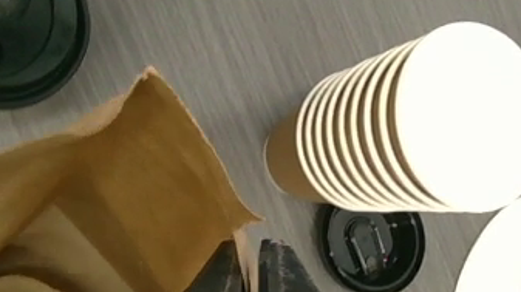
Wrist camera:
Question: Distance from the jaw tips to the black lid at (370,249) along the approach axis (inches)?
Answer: 7.2 inches

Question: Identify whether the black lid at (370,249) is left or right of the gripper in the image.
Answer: right

